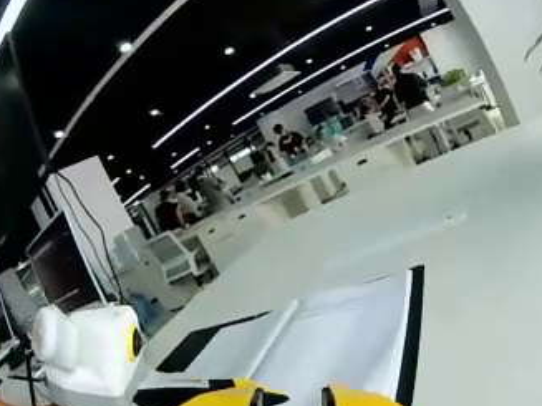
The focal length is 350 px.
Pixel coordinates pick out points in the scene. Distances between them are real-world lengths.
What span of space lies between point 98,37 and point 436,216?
3384mm

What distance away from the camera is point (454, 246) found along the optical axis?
447mm

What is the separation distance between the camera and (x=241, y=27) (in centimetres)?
417.8

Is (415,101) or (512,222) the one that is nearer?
(512,222)

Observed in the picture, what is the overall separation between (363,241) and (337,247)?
74 millimetres

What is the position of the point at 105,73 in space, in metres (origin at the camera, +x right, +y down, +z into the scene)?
(-1.799, -1.441, 3.337)

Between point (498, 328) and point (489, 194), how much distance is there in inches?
14.53

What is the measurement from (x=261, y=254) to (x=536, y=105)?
2467 mm

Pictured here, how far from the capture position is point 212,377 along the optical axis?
1.453ft

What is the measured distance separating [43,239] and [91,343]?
741 mm

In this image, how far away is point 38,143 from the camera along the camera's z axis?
0.550m

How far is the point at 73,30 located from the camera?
2.501 metres

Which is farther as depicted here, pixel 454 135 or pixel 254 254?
pixel 454 135

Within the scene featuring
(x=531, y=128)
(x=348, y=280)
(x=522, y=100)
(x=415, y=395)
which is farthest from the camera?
(x=522, y=100)

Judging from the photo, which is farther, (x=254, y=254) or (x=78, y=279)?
(x=254, y=254)

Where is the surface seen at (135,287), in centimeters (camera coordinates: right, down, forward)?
(-170.9, 102.3, 405.6)

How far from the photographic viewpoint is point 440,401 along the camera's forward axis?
21.6 centimetres

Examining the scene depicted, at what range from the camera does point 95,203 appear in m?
4.619

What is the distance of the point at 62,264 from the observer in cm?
74.2

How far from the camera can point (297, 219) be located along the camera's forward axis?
1.277 meters

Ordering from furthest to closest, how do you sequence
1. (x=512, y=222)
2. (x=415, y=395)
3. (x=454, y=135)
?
1. (x=454, y=135)
2. (x=512, y=222)
3. (x=415, y=395)

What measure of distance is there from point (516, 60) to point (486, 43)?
0.265 m

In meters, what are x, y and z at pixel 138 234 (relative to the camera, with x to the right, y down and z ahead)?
(-1.668, 0.369, 4.175)
